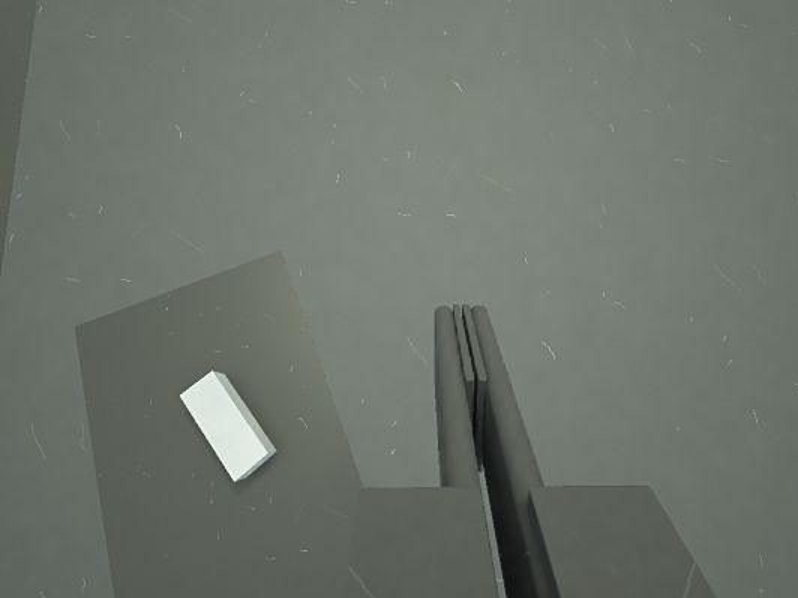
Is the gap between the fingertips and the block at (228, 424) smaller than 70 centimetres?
yes

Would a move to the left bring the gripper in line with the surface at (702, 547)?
no

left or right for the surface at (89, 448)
left

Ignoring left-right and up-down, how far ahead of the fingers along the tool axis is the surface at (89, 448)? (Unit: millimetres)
about 200 millimetres

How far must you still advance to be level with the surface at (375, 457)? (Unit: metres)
about 0.201 metres

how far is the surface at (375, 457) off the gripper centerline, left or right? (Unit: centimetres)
4.9 centimetres to the left

